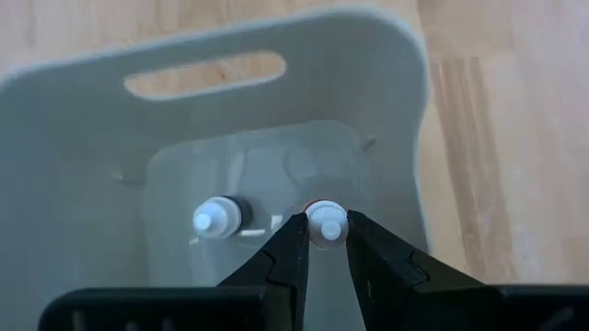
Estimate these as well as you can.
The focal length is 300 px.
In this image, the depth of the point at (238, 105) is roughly 127 millimetres.
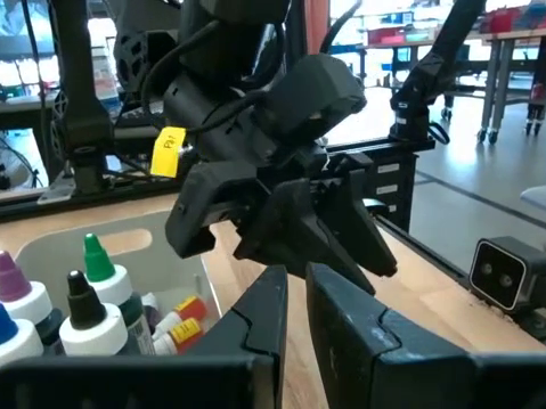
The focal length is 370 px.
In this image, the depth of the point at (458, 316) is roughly 294 millimetres.
